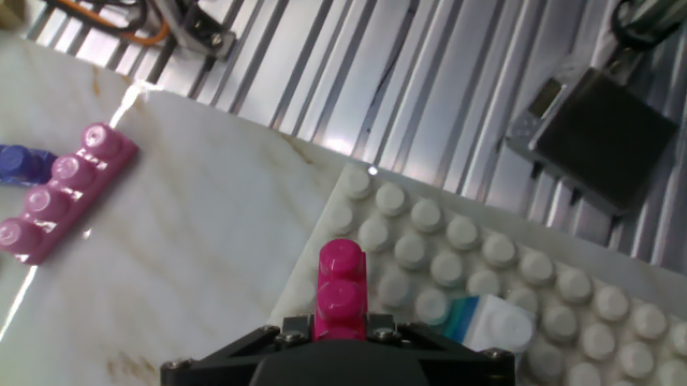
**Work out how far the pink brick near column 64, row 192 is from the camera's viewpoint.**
0.390 m

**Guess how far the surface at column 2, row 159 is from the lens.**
0.383 m

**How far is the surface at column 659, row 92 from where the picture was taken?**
0.470 m

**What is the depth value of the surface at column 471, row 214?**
0.429 m

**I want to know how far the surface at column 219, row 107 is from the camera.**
0.443 m

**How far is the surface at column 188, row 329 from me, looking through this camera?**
0.396 m

